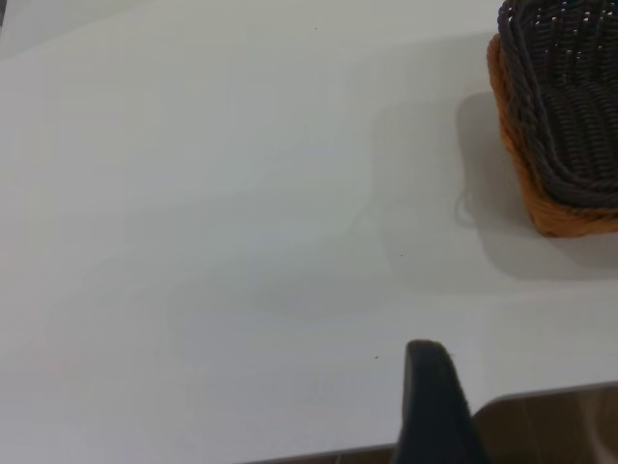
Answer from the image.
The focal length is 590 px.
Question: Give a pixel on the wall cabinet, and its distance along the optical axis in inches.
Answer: No wall cabinet visible

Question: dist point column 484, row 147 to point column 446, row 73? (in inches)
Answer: 3.7

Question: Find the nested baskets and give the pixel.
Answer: column 564, row 116

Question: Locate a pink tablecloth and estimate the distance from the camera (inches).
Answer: Not found

